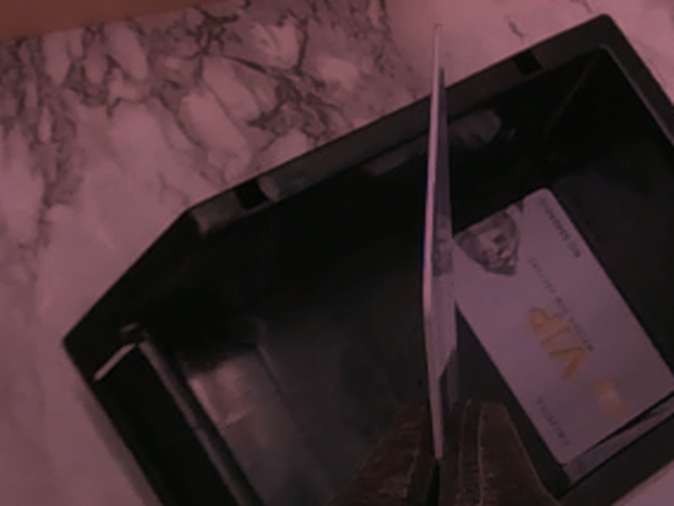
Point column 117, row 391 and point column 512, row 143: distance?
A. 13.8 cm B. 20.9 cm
A
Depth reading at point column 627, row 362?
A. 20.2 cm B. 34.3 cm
B
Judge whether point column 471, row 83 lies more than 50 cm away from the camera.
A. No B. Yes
A
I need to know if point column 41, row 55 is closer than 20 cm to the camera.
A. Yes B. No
B
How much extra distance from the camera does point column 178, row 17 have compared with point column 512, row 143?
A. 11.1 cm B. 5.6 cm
B
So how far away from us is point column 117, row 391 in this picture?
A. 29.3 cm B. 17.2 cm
A
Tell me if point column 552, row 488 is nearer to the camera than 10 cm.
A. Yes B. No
B
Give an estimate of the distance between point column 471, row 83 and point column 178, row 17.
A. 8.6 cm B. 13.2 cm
B
